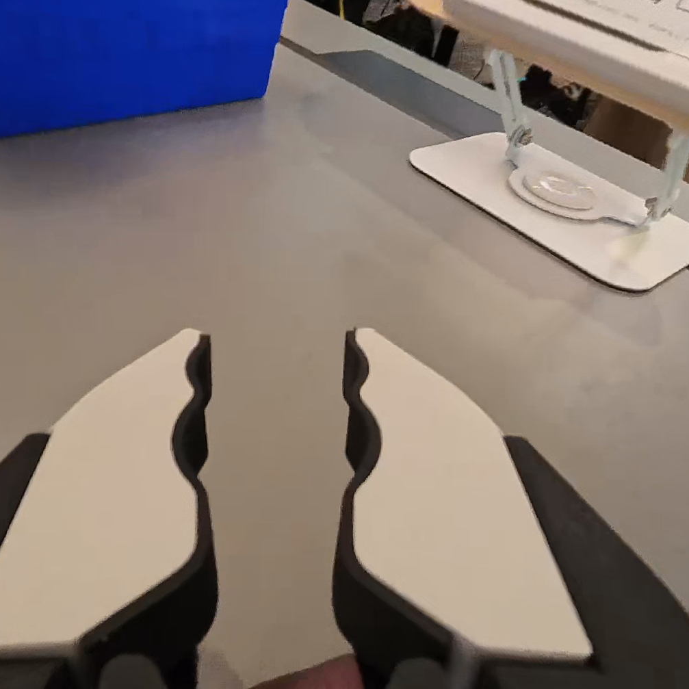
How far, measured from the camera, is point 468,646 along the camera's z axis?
6.2 centimetres

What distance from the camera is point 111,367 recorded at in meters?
0.252

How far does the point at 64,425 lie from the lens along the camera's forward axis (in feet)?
0.290

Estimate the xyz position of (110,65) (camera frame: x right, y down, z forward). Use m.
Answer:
(-0.180, -0.210, 0.412)

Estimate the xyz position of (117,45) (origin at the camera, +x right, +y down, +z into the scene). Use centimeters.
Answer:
(-17.1, -22.1, 40.6)

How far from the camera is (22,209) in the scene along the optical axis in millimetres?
330

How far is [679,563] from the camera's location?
0.250 meters

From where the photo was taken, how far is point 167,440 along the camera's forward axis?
0.088 m

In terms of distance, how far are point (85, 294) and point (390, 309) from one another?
17.5 centimetres

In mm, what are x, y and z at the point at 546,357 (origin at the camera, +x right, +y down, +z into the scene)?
(115, 9, 339)

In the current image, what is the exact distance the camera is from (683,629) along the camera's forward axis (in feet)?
0.221

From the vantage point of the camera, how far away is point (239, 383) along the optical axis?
26.5cm

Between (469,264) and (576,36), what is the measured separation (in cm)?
14.0

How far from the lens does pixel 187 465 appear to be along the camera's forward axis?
90 mm
